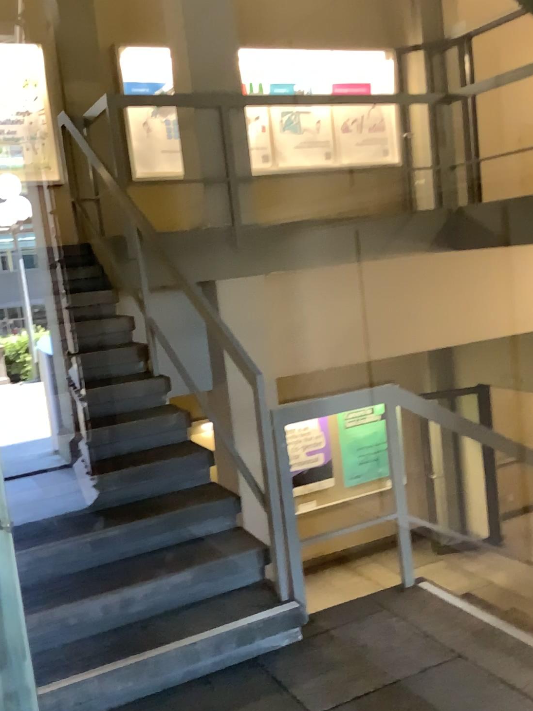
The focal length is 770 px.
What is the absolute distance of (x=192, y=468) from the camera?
379cm

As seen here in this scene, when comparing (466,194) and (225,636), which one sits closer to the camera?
(466,194)

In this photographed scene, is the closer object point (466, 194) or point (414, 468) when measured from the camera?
point (466, 194)

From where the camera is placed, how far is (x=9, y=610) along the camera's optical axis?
94cm

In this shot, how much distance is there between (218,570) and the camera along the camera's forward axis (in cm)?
339

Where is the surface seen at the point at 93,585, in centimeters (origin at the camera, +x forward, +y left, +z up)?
(321, 71, -94)

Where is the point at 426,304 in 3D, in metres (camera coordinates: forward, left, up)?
(3.04, -0.63, 0.20)

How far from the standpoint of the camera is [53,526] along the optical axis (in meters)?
3.47

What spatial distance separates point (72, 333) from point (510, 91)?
10.0 feet

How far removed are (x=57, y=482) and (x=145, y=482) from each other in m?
0.42

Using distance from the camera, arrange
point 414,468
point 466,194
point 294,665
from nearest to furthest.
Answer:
point 466,194, point 294,665, point 414,468

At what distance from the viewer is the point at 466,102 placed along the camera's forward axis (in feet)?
9.13

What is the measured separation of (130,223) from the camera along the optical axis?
172 inches

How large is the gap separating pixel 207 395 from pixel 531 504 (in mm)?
1583

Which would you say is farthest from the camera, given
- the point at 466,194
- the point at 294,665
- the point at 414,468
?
the point at 414,468

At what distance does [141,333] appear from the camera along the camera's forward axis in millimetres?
4496

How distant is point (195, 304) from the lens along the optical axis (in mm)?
3562

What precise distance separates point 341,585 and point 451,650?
0.72 m

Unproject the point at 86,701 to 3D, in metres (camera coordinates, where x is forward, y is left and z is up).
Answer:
(2.80, 0.64, -1.24)

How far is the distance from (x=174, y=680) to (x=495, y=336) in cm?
175

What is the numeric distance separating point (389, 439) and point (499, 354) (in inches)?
29.1

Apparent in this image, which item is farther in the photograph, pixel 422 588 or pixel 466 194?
pixel 422 588

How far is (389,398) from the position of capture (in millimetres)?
3320
